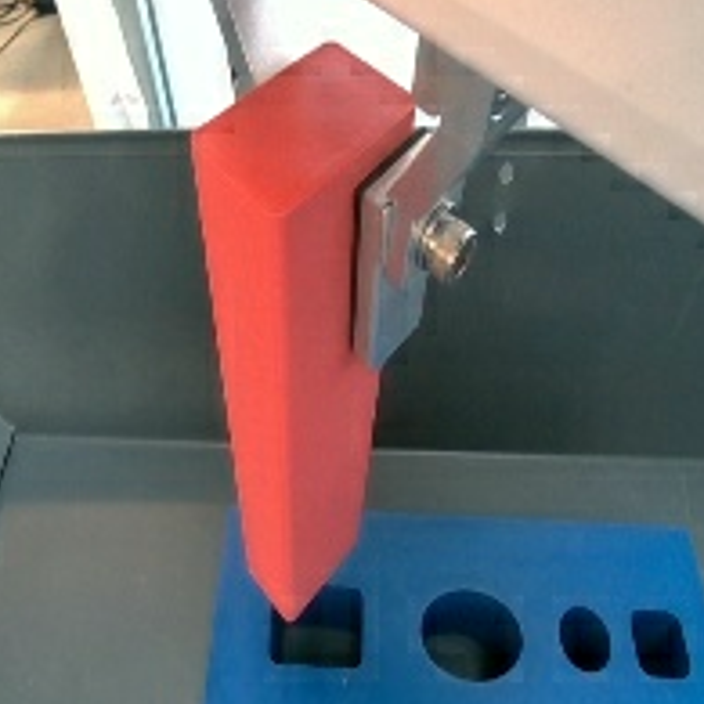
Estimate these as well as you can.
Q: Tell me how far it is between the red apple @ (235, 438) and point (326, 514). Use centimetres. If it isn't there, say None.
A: None
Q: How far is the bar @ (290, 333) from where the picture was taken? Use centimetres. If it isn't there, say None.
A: The camera is 12.5 centimetres from the bar @ (290, 333).
